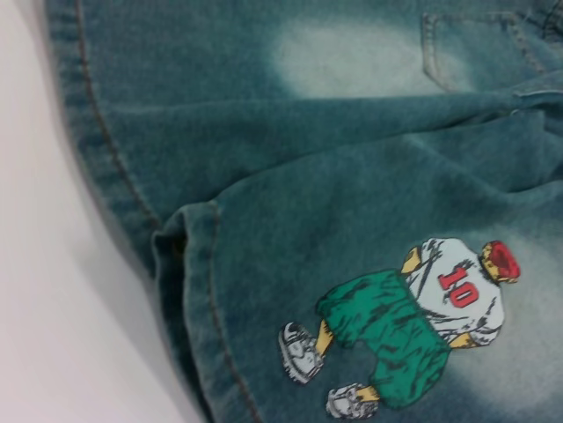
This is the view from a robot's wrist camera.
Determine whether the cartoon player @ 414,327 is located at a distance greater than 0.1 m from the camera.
yes

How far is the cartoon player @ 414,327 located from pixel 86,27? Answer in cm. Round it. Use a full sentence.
Pixel 86,27 lies at a distance from the cartoon player @ 414,327 of about 22 cm.

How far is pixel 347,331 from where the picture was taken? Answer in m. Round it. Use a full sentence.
Seen from the camera, pixel 347,331 lies at a depth of 0.24 m.

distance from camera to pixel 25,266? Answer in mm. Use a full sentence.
Looking through the camera, pixel 25,266 is about 201 mm away.

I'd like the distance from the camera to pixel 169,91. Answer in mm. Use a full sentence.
The camera is separated from pixel 169,91 by 270 mm.

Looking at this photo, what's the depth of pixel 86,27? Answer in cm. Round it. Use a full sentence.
The estimated depth of pixel 86,27 from the camera is 27 cm.

